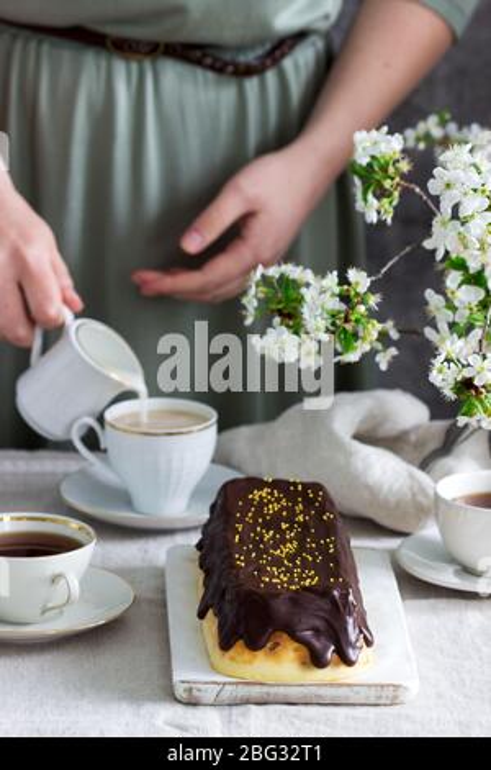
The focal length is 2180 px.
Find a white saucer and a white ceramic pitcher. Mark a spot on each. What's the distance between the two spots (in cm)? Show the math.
White saucer: at (120, 507), depth ≈ 163.9 cm
White ceramic pitcher: at (76, 377), depth ≈ 165.6 cm
Difference in the image plane ≈ 10.3 cm
Depth difference = 165.6 − 163.9 = 1.7 cm
Distance = √(difference in the image plane² + depth difference²) = √(10.3² + 1.7²) = 10.4 cm
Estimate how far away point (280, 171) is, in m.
1.887
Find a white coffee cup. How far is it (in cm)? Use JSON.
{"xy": [154, 454], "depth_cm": 160.9}
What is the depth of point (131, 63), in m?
1.906
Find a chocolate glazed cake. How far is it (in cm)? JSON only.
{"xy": [280, 585], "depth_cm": 136.9}
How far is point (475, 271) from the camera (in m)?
1.449
